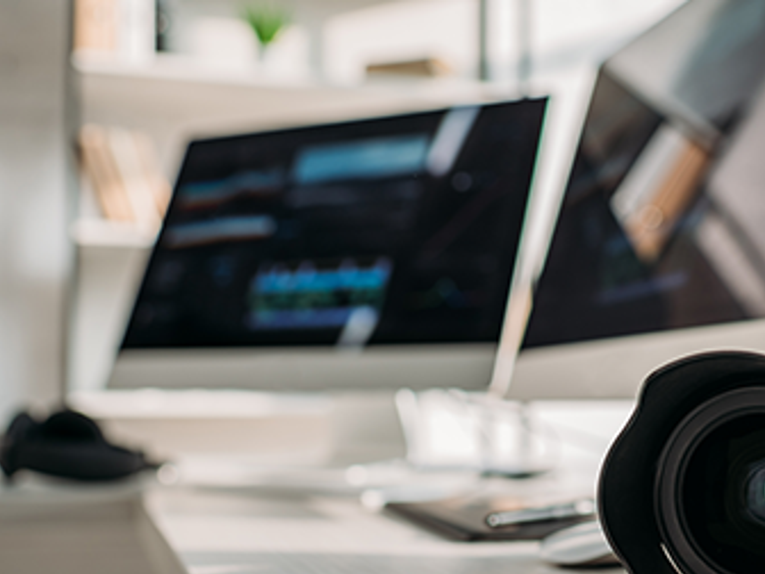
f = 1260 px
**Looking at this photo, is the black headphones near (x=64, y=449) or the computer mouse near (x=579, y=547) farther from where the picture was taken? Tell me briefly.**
I'd go with the black headphones.

